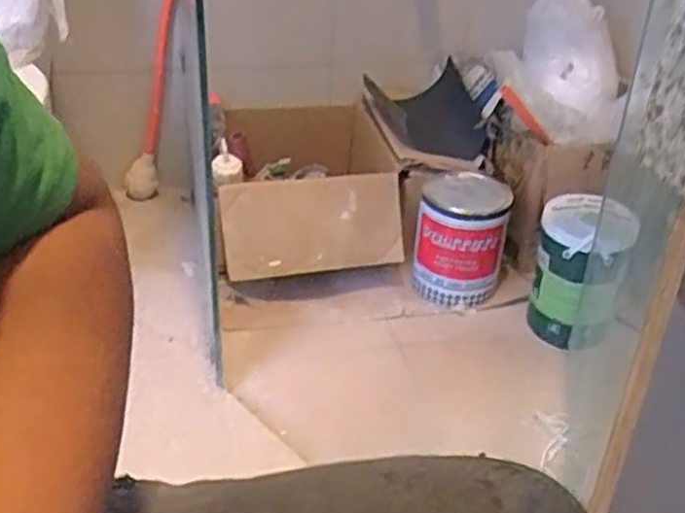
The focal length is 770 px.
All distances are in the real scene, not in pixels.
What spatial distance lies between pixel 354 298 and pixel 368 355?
0.431ft

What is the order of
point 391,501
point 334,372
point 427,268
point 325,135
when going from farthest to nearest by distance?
point 325,135 → point 427,268 → point 334,372 → point 391,501

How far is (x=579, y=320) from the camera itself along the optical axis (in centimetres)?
129.6

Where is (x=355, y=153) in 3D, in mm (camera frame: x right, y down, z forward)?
(27, -211, 1560)

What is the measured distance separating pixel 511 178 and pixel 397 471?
3.511ft

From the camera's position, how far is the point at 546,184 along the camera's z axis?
4.440 feet

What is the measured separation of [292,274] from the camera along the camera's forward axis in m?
1.38

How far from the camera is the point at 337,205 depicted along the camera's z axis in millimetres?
1368

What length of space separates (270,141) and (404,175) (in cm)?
34.3

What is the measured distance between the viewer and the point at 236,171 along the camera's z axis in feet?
4.50

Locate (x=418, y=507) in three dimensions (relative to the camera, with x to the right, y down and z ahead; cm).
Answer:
(4.0, 13.2, 40.5)

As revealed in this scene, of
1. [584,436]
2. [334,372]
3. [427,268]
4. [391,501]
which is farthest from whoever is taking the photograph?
[427,268]

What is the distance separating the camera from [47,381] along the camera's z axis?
0.29 meters

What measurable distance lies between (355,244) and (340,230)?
1.46 inches

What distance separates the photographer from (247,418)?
1.14 metres

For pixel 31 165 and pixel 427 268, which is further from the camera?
pixel 427 268

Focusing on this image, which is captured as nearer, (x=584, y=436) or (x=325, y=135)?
(x=584, y=436)

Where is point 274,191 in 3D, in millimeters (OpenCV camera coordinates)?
(-120, -115, 1365)

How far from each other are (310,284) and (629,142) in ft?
2.03

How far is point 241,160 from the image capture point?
1359 millimetres

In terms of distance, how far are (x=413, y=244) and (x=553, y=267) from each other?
0.27 meters

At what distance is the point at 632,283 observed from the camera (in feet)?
3.81

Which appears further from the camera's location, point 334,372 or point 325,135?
point 325,135
